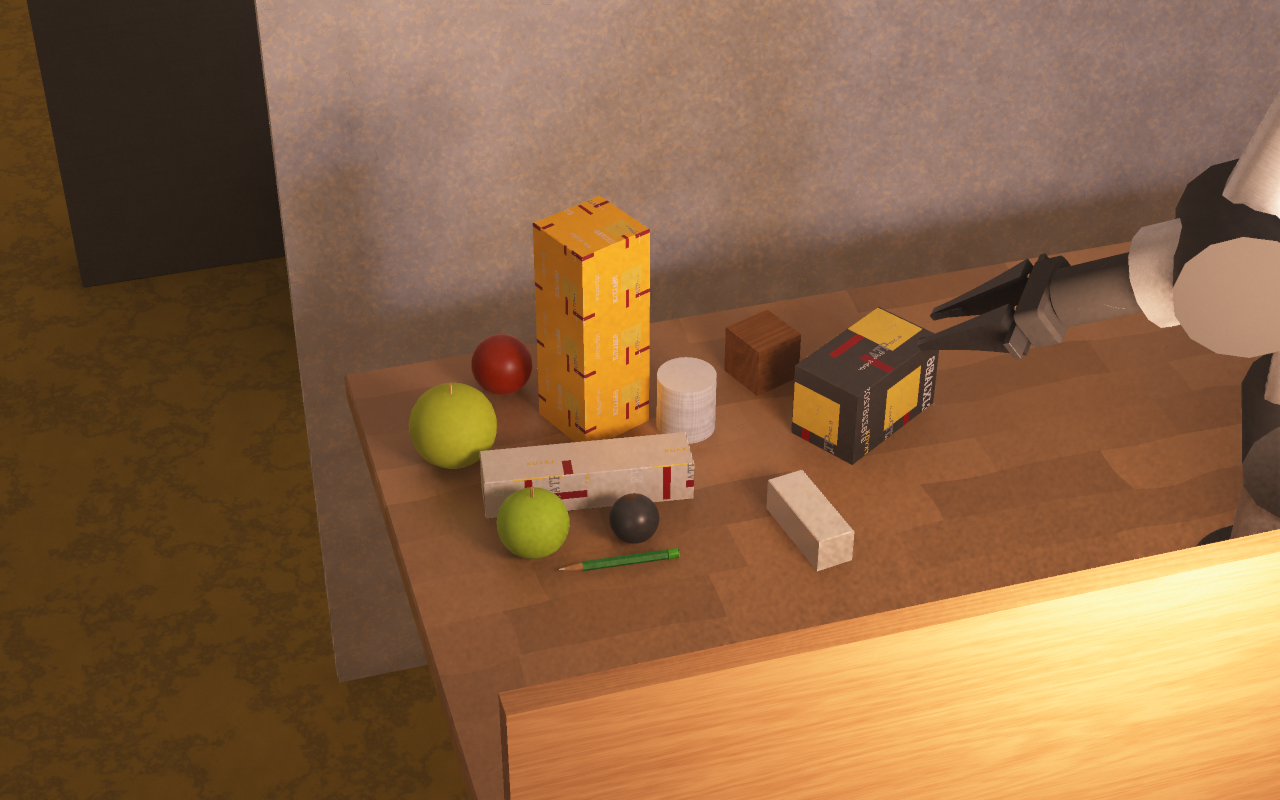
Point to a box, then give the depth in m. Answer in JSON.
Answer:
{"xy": [863, 385], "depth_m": 1.804}

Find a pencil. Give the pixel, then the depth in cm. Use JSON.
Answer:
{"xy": [624, 560], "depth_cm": 172.6}

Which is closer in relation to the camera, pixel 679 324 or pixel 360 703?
pixel 679 324

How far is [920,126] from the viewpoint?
2.389m

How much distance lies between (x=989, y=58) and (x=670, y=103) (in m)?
0.384

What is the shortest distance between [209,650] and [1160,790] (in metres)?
1.548

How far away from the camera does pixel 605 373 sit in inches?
71.57

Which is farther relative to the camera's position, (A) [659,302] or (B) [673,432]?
(A) [659,302]

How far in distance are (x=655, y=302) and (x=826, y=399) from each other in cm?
63.6

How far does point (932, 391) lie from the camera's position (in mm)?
1899

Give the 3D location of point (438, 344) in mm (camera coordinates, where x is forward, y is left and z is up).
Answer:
(2374, 233, 64)

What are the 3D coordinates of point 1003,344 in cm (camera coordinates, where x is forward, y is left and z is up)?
(151.4, -26.8, 4.1)

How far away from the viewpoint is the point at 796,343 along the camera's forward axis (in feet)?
6.284

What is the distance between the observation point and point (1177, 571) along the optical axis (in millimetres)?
1320

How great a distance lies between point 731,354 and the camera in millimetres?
1931

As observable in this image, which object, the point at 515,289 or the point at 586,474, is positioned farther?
the point at 515,289

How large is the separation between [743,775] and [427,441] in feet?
1.905

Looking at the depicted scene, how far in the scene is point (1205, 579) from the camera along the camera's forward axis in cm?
133.0

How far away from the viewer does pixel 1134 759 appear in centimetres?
142.2
